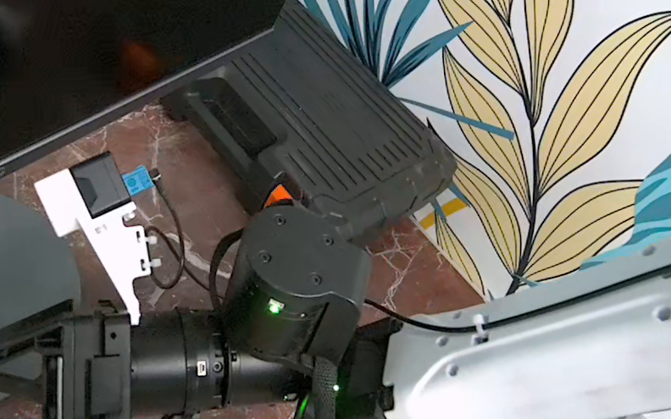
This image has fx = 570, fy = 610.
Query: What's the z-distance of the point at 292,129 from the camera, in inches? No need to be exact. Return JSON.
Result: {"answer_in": 25}
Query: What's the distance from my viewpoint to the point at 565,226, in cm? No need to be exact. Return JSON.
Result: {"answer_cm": 72}
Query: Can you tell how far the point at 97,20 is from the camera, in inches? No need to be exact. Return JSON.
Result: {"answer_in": 12}
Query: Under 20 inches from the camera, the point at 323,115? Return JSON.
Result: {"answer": false}
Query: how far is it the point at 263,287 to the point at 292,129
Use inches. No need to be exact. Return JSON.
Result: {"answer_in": 15}
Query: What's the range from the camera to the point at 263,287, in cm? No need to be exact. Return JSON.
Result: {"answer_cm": 27}
